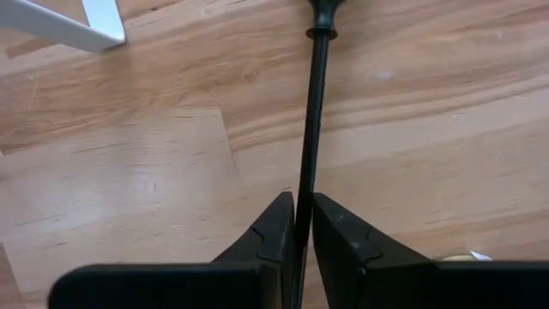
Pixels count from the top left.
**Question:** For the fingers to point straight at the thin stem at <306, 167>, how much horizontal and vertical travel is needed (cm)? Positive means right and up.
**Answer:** -0.1, 1.5

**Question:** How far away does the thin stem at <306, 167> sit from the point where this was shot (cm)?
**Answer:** 10.4

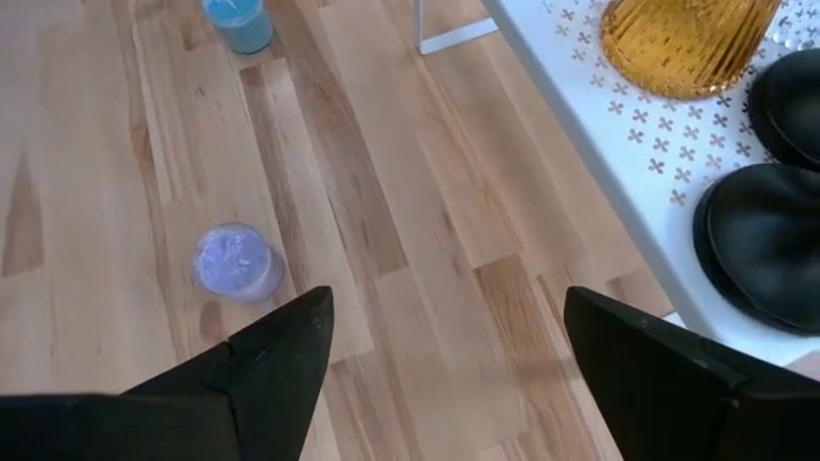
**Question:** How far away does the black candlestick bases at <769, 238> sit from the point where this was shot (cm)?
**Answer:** 15.4

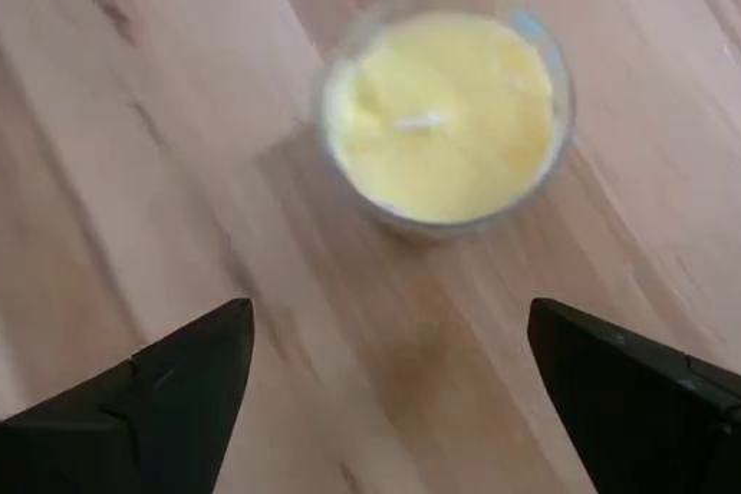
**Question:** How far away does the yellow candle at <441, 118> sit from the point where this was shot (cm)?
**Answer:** 10.0

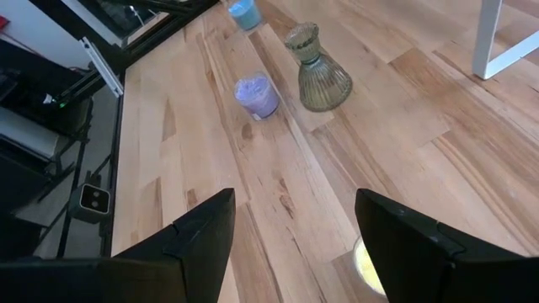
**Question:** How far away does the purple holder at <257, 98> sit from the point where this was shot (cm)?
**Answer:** 35.1

